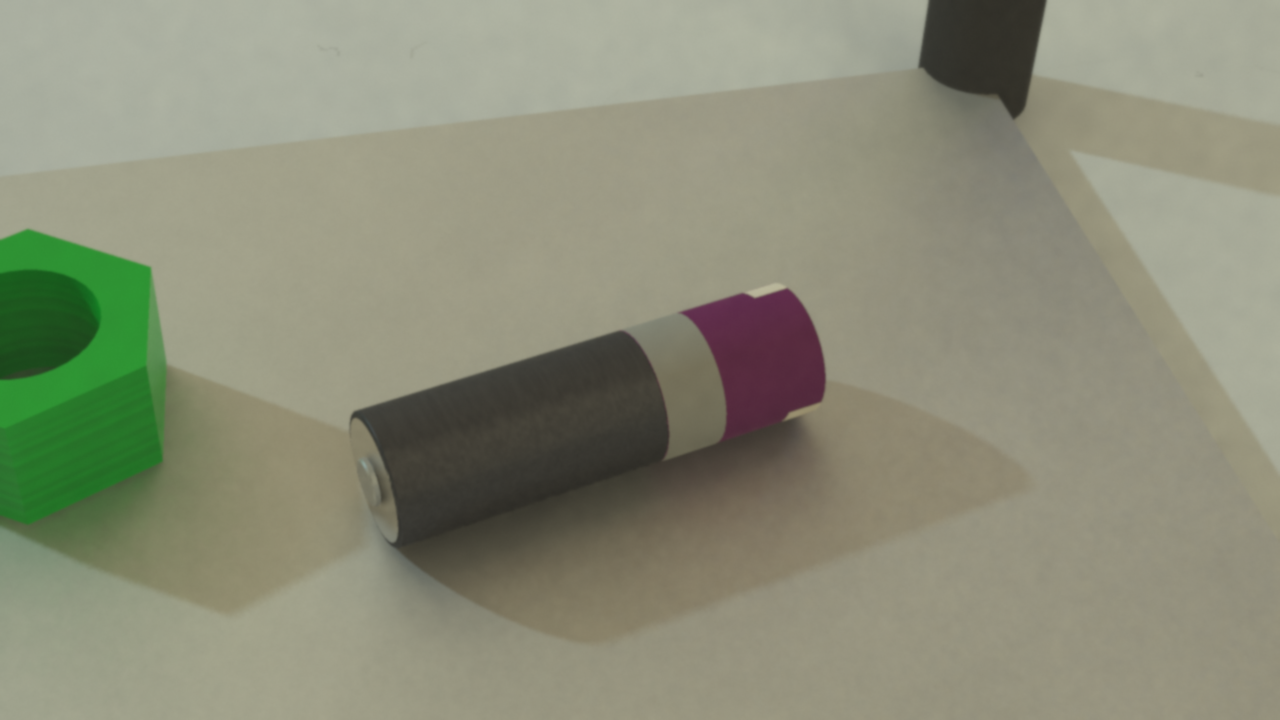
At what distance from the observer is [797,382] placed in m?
0.32

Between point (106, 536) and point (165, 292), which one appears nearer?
point (106, 536)

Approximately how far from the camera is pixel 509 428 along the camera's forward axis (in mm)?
298

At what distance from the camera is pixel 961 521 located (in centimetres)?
31.4

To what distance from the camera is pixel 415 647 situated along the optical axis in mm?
293

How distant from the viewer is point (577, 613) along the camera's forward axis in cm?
29.8

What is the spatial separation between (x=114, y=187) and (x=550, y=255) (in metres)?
0.08

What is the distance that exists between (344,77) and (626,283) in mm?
88

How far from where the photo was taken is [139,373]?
303mm

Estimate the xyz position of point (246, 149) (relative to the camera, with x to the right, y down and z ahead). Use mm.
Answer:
(-71, -38, 375)

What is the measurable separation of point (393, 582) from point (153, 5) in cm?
17.0

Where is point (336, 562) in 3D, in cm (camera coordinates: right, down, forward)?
(-4.4, 3.0, 30.4)

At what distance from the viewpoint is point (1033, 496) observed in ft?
1.04

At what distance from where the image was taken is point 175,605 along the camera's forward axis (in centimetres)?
29.7

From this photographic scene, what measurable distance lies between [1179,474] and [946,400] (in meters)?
0.04

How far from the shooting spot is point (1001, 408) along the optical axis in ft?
1.09

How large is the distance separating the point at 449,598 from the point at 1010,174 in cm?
14.0

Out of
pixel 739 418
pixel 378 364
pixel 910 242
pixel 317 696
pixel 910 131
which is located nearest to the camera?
pixel 317 696

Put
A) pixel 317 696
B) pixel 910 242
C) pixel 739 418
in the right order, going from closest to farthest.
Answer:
pixel 317 696 < pixel 739 418 < pixel 910 242

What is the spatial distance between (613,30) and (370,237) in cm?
8.8

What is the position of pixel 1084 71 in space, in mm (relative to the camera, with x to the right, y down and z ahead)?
(89, -58, 416)

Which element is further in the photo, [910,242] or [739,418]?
[910,242]

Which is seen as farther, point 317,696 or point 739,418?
point 739,418
